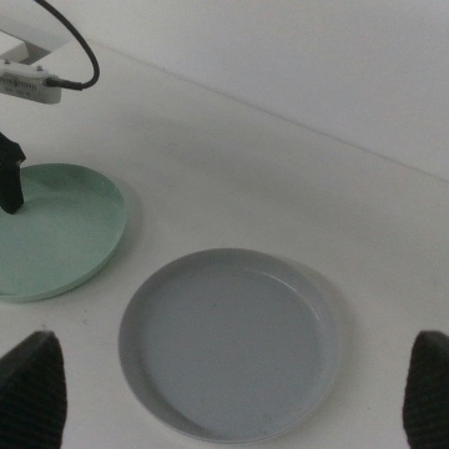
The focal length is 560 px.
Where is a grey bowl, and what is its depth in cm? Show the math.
Pixel: (231, 343)
Opposite edges: (127, 307), (335, 383)
Size in the image = sqrt((335 - 127)^2 + (383 - 307)^2) = 221 px
Physical size: about 18.8 cm
Depth = focal length * physical size / size in the image = 560 * 18.8 / 221 = 47.6 cm
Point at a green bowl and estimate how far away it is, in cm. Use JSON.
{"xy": [38, 231], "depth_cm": 58.9}
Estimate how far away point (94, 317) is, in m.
0.518
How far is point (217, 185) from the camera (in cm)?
63.1
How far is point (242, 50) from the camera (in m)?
0.697
